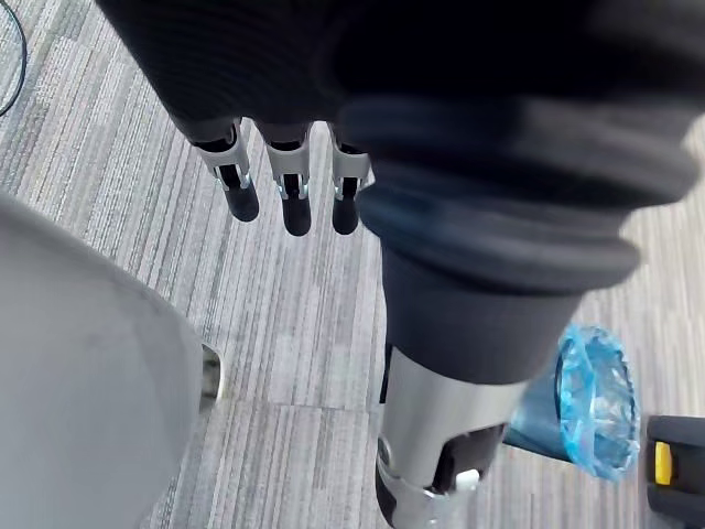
From this vantage point, how far off is the point at 338,336?
roughly 54.8 centimetres
Estimate the distance from the camera to the point at 570,211.
roughly 5.4 centimetres
For the log: distance between the point at 570,258 and the point at 338,336?
roughly 50.9 centimetres
